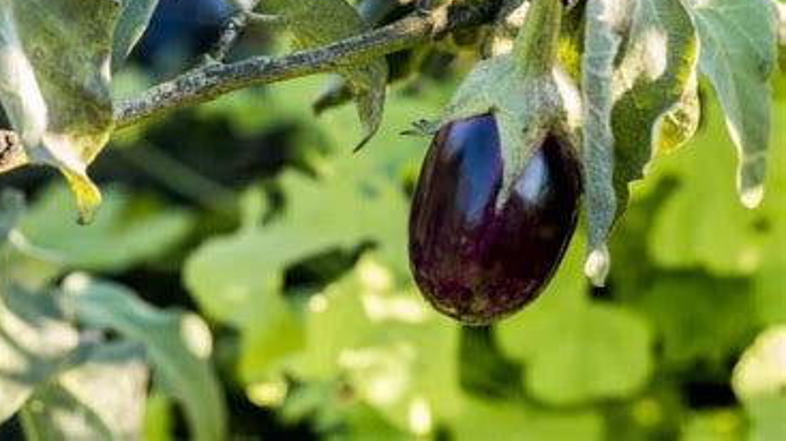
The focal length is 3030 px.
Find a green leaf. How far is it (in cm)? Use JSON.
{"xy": [37, 24], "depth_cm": 107.6}
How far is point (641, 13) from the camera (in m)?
1.16
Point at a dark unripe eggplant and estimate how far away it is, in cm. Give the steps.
Position in the image: (482, 232)
Edges: (463, 322), (495, 123)
Apparent span = √((495 − 463)² + (322 − 123)²) = 202 px
Physical span ≈ 7.9 cm
Distance = focal length × physical span / apparent span = 3030 × 7.9 / 202 = 118.5 cm
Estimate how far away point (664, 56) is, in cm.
116.3
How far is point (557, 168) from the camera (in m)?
1.18
